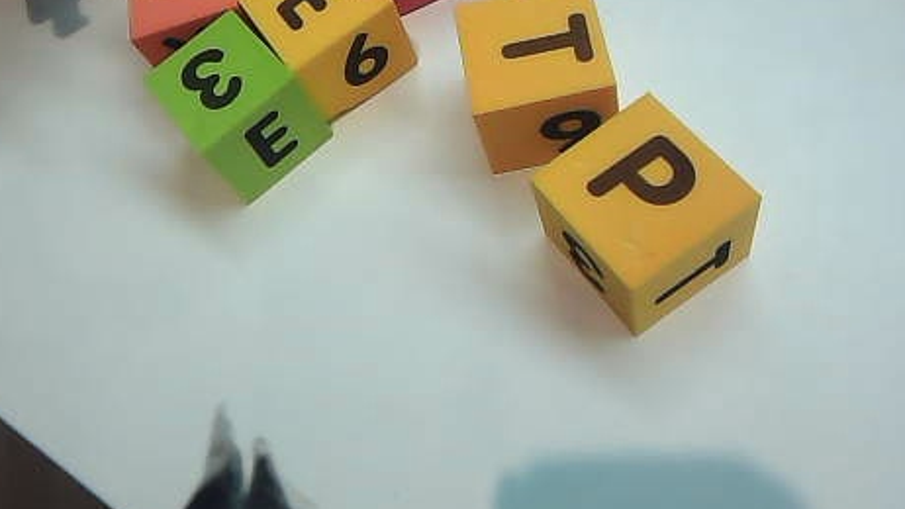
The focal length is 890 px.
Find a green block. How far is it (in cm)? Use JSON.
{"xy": [243, 108], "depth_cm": 35.2}
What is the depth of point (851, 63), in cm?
33.6
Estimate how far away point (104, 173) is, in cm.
42.3
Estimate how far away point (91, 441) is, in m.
0.36
